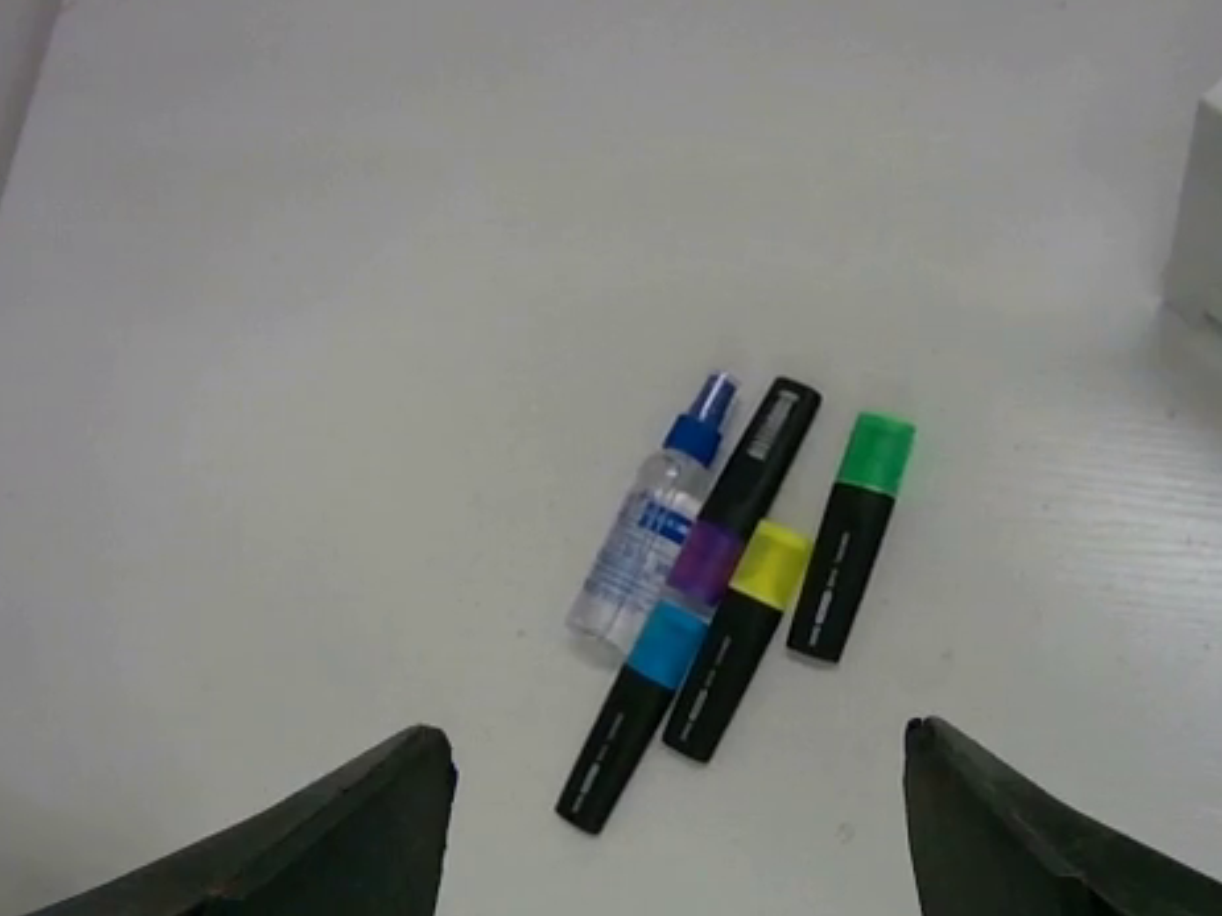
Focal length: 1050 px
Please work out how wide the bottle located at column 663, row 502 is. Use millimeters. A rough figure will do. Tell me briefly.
About 33 millimetres.
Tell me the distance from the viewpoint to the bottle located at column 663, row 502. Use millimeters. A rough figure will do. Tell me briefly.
That's 453 millimetres.
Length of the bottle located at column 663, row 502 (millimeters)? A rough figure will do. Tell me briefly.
130 millimetres.
